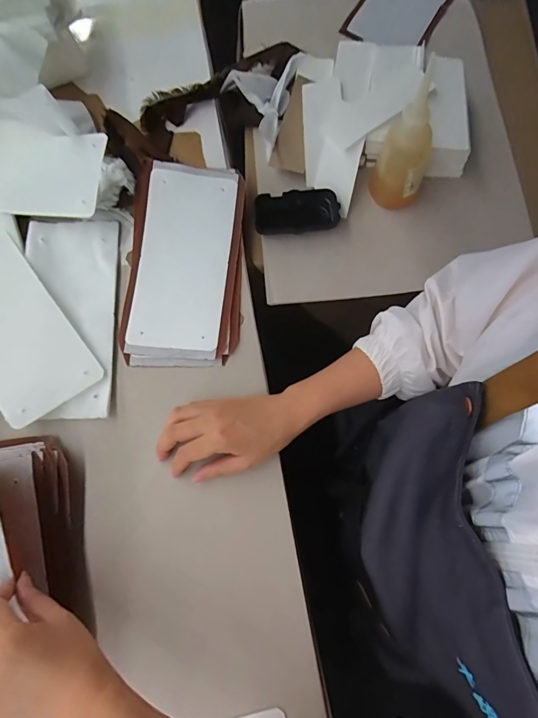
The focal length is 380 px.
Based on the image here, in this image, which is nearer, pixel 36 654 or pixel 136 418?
pixel 36 654

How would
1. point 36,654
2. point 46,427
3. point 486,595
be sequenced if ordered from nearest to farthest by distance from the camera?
point 486,595 → point 36,654 → point 46,427

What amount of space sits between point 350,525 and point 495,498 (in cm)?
28.2

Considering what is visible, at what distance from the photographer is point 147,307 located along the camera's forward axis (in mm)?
477

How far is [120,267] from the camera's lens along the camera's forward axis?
49.3cm

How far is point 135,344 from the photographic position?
18.14 inches

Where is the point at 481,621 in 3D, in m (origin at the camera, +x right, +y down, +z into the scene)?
(0.134, 0.167, 0.225)

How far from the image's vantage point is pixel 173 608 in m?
0.39

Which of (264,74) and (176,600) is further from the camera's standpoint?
(264,74)

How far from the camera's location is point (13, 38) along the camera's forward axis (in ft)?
1.60

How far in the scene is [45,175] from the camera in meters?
0.51

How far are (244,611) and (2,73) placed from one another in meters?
0.70

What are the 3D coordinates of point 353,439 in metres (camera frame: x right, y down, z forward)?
(0.128, 0.124, 0.561)

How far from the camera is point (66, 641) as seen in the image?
30.3cm

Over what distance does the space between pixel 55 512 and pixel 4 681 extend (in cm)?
15.4

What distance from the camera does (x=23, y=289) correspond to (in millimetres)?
470

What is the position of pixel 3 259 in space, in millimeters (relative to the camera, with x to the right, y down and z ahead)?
(-319, -116, 477)

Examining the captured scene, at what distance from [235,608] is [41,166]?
57.7cm

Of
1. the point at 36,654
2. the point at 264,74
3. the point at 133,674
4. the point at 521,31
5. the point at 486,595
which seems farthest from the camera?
the point at 521,31

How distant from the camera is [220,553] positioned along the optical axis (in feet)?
1.32

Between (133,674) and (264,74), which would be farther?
(264,74)

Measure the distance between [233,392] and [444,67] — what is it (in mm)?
517

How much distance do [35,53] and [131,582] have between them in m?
0.63
